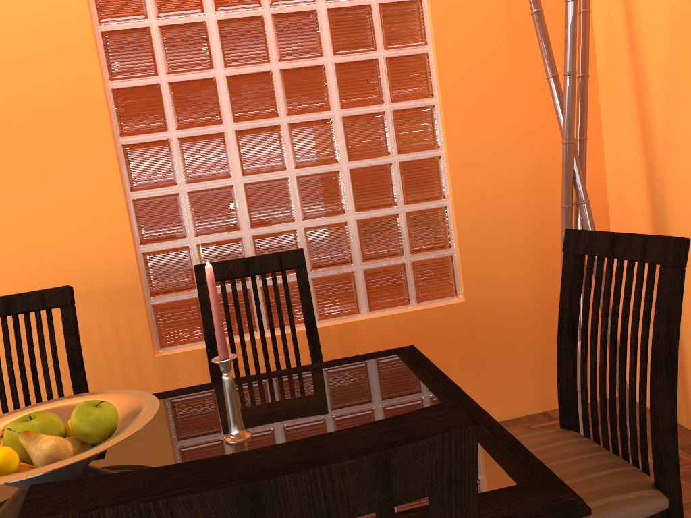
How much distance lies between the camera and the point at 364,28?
2.00 metres

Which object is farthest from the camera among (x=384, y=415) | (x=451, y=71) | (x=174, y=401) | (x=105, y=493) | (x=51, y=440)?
(x=451, y=71)

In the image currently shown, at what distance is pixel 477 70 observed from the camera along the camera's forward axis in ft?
6.76

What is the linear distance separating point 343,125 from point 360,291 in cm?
57

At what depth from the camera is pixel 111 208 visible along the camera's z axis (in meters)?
1.91

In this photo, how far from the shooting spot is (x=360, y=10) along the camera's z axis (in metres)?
1.99

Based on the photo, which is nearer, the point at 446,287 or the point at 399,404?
the point at 399,404

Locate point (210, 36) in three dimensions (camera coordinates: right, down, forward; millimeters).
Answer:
(-432, -715, 1918)

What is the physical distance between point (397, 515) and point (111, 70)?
170cm

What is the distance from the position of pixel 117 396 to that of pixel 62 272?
3.41 ft

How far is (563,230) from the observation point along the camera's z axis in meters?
1.90

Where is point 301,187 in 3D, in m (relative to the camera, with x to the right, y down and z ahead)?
(-0.15, -0.24, 2.02)

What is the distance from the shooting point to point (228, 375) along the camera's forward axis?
937mm

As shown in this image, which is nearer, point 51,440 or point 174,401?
point 51,440

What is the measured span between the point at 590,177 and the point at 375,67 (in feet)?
2.87

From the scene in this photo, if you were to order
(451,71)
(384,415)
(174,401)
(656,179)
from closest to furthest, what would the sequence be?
(384,415)
(174,401)
(656,179)
(451,71)

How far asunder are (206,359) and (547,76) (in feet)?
4.67

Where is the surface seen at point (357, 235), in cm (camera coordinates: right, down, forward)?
(4, -8, 206)

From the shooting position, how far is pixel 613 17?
1.99m

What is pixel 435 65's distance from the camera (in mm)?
2046

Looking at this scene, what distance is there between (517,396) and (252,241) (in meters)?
1.12

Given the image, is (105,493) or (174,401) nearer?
(105,493)

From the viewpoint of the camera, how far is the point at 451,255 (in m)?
2.12
